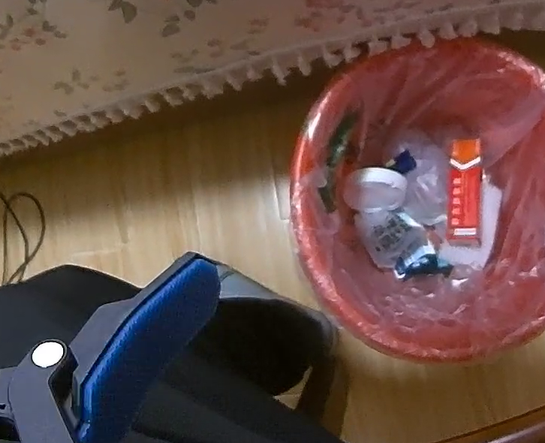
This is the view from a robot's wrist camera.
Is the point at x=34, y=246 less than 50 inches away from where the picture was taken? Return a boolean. true
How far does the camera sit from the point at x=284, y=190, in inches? 28 inches
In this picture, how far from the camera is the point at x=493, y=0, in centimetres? 30 centimetres
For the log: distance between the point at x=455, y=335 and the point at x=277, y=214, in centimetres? 38 centimetres
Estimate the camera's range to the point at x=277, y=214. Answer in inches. 28 inches
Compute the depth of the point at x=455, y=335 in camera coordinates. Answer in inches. 16 inches
